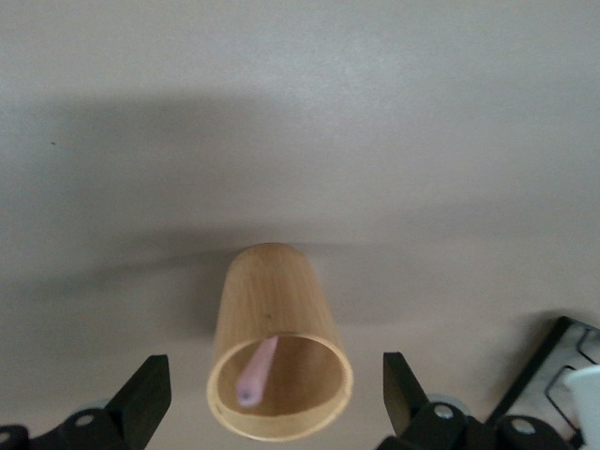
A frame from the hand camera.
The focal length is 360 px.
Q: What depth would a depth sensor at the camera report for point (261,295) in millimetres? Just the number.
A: 241
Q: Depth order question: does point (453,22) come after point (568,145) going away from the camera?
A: no
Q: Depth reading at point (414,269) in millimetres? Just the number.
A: 336
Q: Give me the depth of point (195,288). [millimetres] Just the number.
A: 319
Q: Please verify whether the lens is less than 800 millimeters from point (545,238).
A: yes
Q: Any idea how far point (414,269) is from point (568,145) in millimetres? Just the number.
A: 169
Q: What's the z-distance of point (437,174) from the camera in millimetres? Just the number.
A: 307
